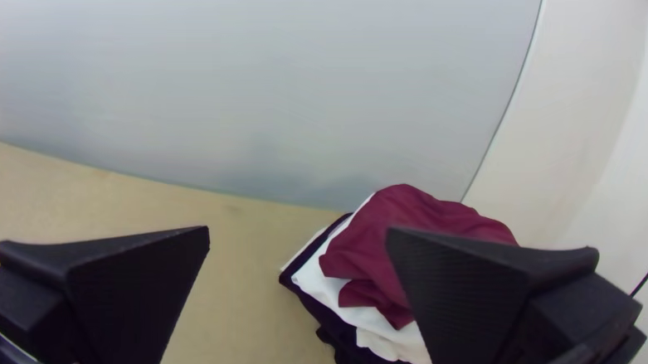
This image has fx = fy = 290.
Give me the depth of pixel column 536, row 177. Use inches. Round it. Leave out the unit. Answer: 24
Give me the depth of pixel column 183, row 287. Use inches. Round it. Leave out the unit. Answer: 3
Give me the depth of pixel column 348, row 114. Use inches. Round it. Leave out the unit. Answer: 22
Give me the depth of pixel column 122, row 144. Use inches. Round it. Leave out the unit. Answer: 20
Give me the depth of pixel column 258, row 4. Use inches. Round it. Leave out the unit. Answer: 16
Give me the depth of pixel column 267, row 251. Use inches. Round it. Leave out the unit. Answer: 18
